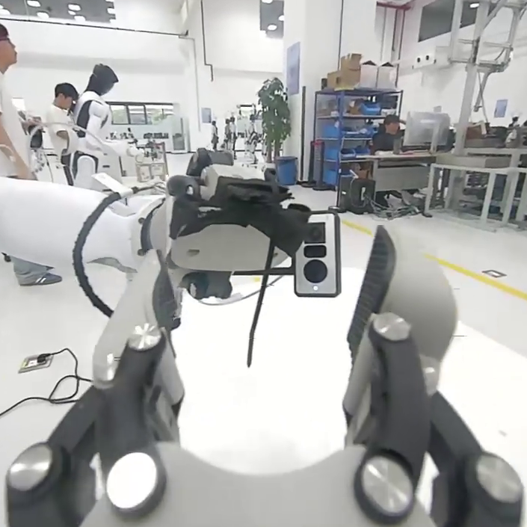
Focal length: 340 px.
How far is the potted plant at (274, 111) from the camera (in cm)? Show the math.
Real size ≈ 122.1 cm
Edge pixels: (270, 78), (280, 154)
Apparent size = √((280 − 270)² + (154 − 78)²) = 77 px
Depth = focal length × real size / apparent size = 340 × 122.1 / 77 = 539.1 cm
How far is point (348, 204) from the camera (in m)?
4.276
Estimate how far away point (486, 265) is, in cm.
260.3
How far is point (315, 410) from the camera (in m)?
0.438
